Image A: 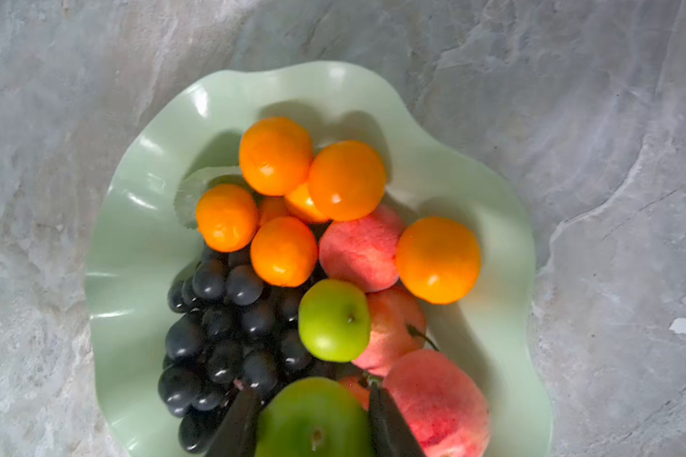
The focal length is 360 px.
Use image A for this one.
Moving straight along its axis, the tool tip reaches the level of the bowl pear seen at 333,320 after 46mm.
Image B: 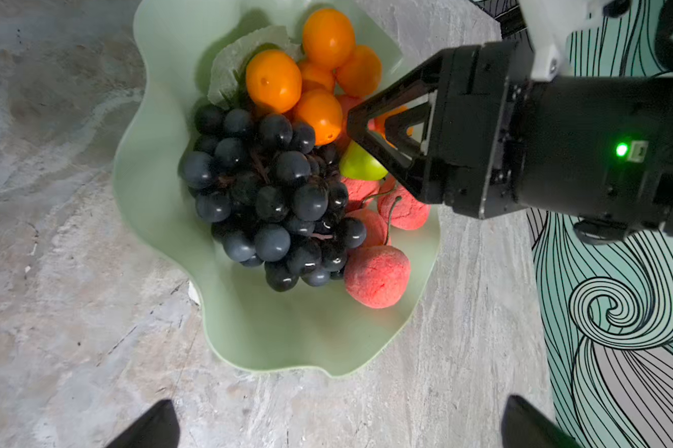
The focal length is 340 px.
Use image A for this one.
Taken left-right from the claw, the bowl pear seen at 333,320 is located 10mm to the right.
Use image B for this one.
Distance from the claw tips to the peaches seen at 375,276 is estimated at 112mm.
